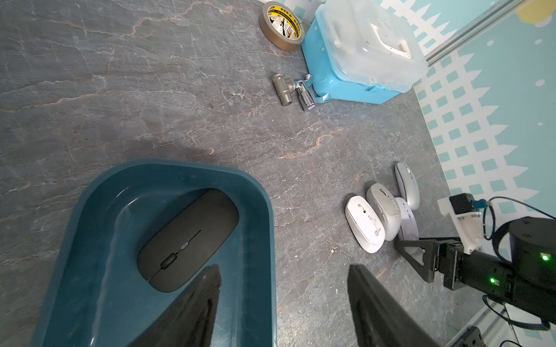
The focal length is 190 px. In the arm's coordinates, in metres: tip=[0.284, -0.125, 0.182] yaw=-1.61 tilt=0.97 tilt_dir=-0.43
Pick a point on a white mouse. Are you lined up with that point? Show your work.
White mouse: pixel (363, 221)
Spot straight below the gripper: (212, 264)
Error right in the picture: about 0.245 m
Error up in the picture: about 0.061 m
Picture right, in the arm's axes = (cos(yaw), sin(yaw)) = (cos(-1.61), sin(-1.61)) = (-0.039, -0.999)
Picture up, in the arm's axes = (-sin(yaw), cos(yaw)) = (0.999, -0.039)
Move = error right * picture right + error up * picture up = 0.245 * (-0.039, -0.999) + 0.061 * (0.999, -0.039) = (0.051, -0.247) m
Goal = tip + move = (0.284, -0.125) + (0.051, -0.247) = (0.335, -0.372) m
Distance to move = sqrt(0.051^2 + (-0.247)^2) = 0.252 m
Lined up (within 0.02 m)? 0.252 >= 0.02, so no
